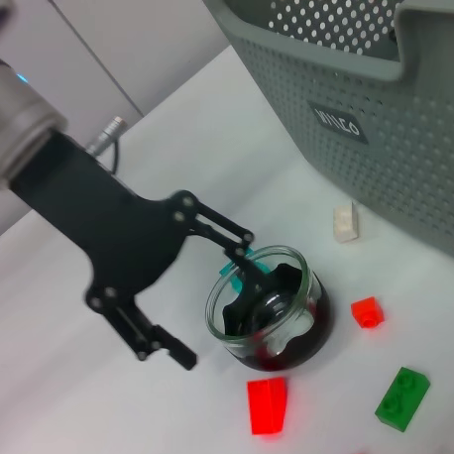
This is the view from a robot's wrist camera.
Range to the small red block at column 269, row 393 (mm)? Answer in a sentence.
Seen from the camera, the small red block at column 269, row 393 lies at a depth of 362 mm.
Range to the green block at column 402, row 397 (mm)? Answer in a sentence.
Seen from the camera, the green block at column 402, row 397 lies at a depth of 329 mm.
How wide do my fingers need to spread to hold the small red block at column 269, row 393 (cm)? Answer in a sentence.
Side to side, the width of the small red block at column 269, row 393 is about 2.2 cm.
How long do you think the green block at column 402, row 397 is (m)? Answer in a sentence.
A ruler laid along the green block at column 402, row 397 would read about 0.033 m.
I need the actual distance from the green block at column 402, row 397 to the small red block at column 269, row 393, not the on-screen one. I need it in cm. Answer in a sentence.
In the real scene, the green block at column 402, row 397 and the small red block at column 269, row 393 are separated by 8.1 cm, point to point.
